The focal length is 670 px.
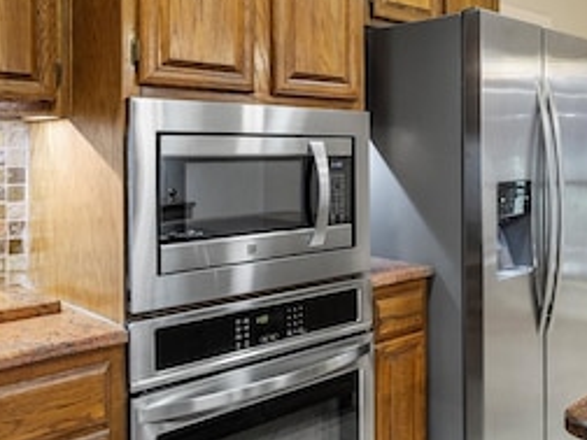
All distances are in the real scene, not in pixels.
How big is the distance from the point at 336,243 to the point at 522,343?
0.91 meters

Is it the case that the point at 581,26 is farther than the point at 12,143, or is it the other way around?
the point at 581,26

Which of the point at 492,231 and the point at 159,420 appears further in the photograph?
the point at 492,231

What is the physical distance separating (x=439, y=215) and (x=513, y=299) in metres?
0.43

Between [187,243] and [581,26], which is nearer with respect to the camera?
[187,243]

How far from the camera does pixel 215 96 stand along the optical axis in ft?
6.19

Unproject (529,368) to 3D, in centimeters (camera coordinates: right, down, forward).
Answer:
(91, 56, 254)

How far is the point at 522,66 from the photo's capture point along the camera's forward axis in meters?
2.37

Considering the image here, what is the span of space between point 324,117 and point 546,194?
39.4 inches

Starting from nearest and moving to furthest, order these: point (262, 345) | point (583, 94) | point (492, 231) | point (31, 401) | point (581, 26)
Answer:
point (31, 401) → point (262, 345) → point (492, 231) → point (583, 94) → point (581, 26)

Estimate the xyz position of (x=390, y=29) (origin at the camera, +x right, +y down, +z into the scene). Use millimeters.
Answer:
(368, -719, 2429)

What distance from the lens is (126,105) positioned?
5.55 ft

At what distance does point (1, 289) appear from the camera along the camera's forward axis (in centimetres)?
214

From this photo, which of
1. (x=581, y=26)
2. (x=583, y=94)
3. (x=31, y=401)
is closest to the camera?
(x=31, y=401)

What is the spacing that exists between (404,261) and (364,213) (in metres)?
0.41

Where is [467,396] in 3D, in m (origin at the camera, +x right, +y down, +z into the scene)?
(0.62, 0.61, 2.37)

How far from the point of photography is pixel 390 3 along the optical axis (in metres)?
2.77

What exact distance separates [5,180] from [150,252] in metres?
0.69

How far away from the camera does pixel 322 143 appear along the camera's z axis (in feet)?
6.69

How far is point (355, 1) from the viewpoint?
2.19 metres

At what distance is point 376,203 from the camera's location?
2.59 m

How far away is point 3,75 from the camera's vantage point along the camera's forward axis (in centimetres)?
185

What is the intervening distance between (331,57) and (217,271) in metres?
0.79
